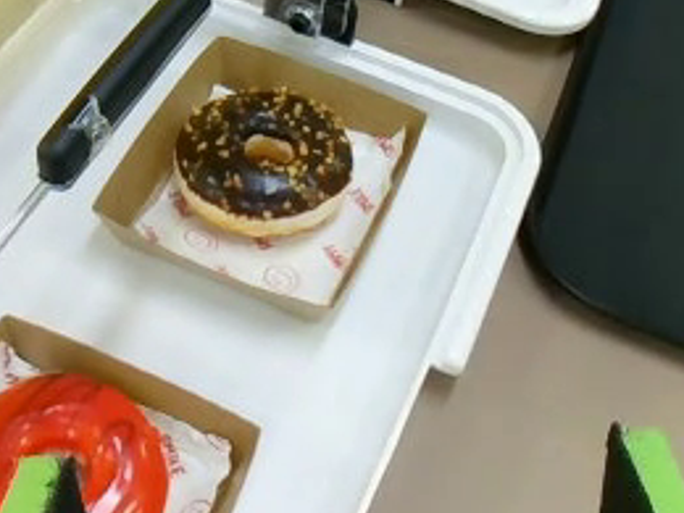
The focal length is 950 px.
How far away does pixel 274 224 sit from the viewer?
0.471m

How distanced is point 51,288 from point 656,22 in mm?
452

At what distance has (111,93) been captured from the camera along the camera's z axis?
0.277 metres

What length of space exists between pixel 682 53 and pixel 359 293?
315 millimetres

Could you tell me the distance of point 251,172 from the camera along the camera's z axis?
487mm

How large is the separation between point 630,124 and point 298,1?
0.223 m

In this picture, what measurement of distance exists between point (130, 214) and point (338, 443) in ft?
0.508

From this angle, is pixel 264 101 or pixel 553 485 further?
pixel 264 101

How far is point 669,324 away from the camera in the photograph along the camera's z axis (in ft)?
1.651

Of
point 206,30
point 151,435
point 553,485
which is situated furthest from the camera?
point 206,30

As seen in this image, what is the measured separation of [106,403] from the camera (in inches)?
15.51

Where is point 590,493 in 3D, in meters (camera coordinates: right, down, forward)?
(0.121, 0.115, 0.444)

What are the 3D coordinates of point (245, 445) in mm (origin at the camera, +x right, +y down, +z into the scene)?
(-41, 82, 406)

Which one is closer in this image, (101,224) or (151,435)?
(151,435)

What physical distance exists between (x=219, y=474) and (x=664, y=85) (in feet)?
1.296

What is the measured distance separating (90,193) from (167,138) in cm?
5.0

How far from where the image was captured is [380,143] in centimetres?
53.6

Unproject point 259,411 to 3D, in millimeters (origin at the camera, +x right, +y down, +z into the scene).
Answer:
(-38, 73, 441)

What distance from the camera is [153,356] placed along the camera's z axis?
1.474 feet

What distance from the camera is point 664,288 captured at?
0.515 metres

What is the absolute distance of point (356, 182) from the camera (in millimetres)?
515

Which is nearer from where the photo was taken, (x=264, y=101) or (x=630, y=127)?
(x=264, y=101)

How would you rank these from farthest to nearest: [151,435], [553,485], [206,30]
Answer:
1. [206,30]
2. [553,485]
3. [151,435]
